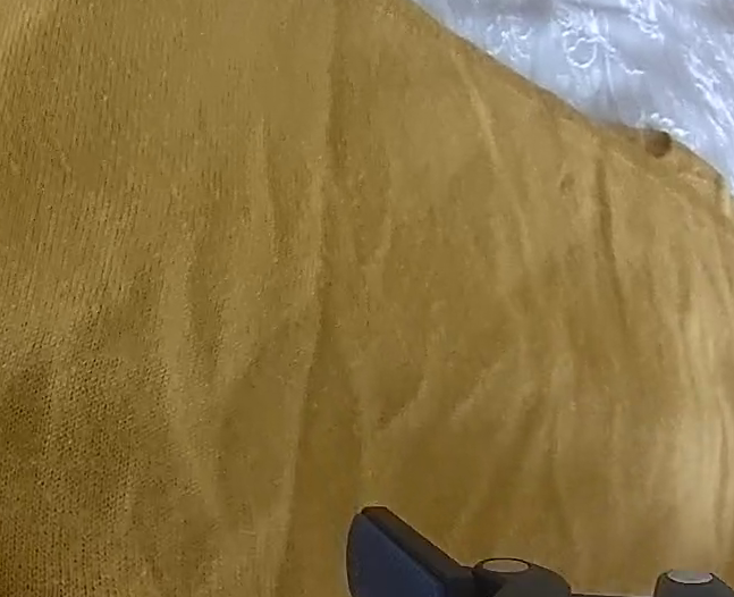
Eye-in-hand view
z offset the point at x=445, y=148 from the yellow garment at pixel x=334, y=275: 0.051 metres
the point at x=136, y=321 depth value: 0.171 metres
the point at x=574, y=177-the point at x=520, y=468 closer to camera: the point at x=520, y=468
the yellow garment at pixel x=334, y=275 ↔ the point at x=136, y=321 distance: 0.057 metres
